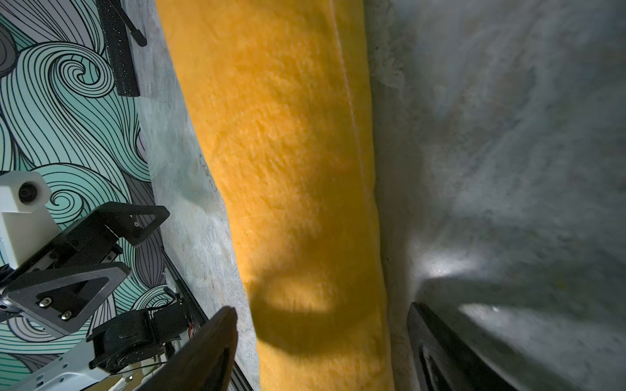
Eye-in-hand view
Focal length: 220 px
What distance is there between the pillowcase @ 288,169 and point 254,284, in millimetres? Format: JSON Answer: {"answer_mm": 50}
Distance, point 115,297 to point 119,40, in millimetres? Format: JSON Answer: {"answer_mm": 673}
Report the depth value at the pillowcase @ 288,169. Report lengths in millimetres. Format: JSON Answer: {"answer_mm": 77}
